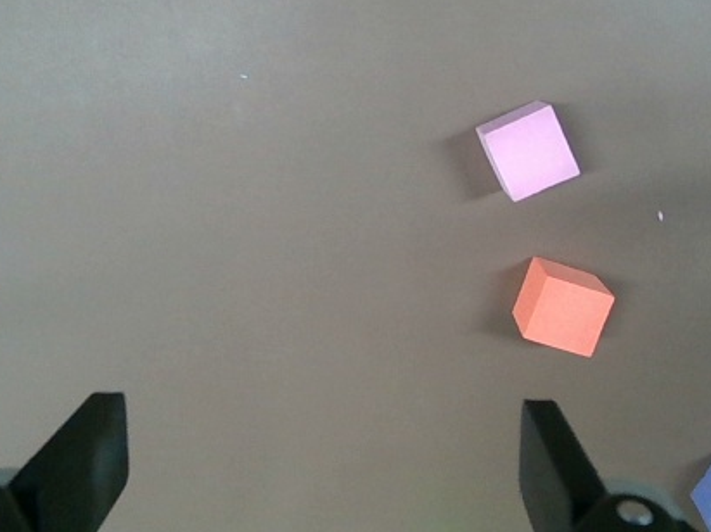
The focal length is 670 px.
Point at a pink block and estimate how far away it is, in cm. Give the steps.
Pixel: (526, 151)
Endpoints: (491, 166), (564, 135)
Size in the image = √((564 − 491)² + (166 − 135)²) = 79 px
Actual size ≈ 6.4 cm
Depth = focal length × actual size / size in the image = 670 × 6.4 / 79 = 54.3 cm
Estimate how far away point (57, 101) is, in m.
0.62
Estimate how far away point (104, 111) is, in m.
0.62
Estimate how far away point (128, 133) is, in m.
0.62
